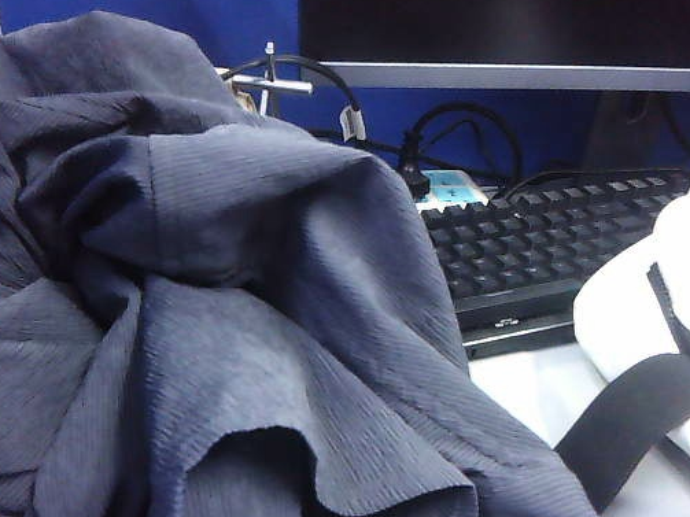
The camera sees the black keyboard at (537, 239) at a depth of 17.4 inches.
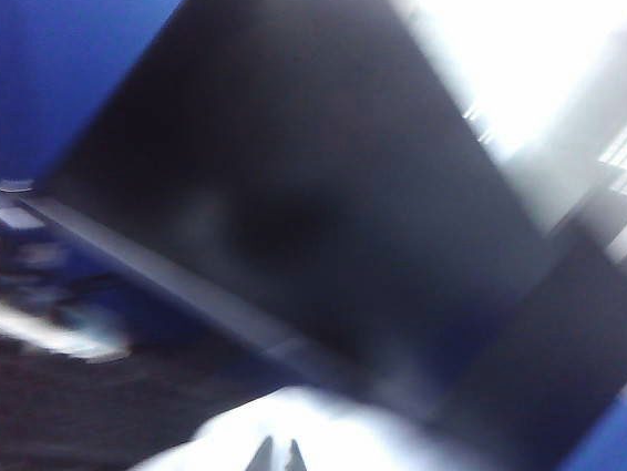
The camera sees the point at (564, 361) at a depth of 32.9 inches.
